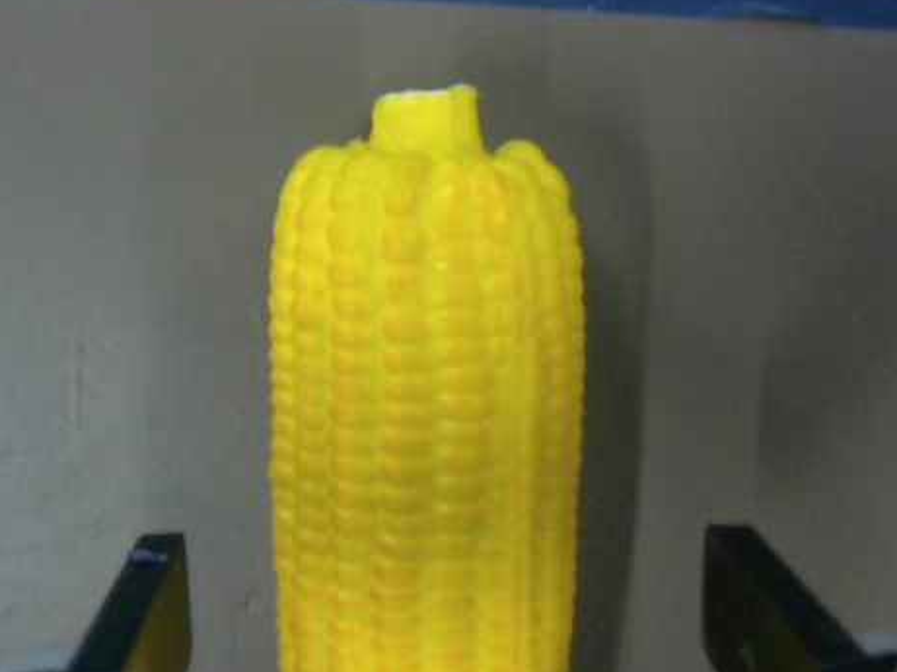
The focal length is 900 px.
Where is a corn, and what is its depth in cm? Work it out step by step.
Location: (429, 316)
Edges: (273, 390), (580, 390)
Size in the image = 580 − 273 = 307 px
True size ≈ 4.8 cm
Distance from the camera = focal length × true size ÷ size in the image = 900 × 4.8 ÷ 307 = 14.1 cm
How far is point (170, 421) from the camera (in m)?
0.17
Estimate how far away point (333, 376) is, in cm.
13.3
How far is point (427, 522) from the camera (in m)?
0.13
